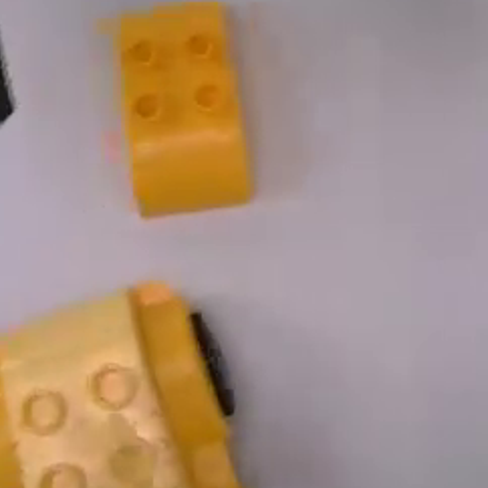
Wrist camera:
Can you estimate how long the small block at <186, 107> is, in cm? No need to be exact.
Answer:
It's 6 cm long.
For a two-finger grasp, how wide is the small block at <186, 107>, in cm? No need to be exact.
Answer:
roughly 3 cm
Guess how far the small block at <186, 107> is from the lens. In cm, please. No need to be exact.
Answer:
21 cm from the camera.
